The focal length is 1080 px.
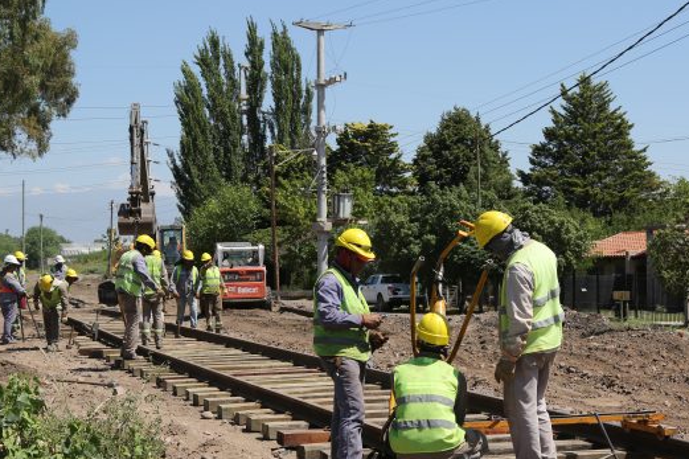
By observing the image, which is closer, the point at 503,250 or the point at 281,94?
the point at 503,250

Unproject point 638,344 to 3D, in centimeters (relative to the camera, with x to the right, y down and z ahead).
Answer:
(509, 199, 1872)

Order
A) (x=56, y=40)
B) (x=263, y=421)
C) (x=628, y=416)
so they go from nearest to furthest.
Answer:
(x=628, y=416) → (x=263, y=421) → (x=56, y=40)

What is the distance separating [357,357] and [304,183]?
6245 centimetres

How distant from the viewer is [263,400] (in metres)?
12.6

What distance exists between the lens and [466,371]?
1751 centimetres

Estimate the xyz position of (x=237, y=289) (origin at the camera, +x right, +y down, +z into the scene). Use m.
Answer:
(-4.09, 2.27, 41.39)

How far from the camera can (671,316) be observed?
44.5 meters

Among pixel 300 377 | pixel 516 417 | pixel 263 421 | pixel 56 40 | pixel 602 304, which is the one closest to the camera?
pixel 516 417

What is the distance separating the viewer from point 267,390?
1247 centimetres

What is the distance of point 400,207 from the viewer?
172 feet

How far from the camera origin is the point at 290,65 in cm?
7833

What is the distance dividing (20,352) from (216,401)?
26.9 ft

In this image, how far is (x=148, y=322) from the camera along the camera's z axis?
20.5 metres

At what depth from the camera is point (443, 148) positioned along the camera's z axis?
248 feet

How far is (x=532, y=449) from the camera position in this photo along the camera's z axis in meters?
7.39

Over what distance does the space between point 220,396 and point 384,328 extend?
14967mm

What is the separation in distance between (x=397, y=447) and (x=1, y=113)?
120 feet

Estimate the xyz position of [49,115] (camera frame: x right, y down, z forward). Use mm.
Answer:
(-12838, -4943, 47467)

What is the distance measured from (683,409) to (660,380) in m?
2.90

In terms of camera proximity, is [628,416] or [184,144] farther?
[184,144]

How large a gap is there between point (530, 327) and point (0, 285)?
16884mm

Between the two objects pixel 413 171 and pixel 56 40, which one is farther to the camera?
pixel 413 171
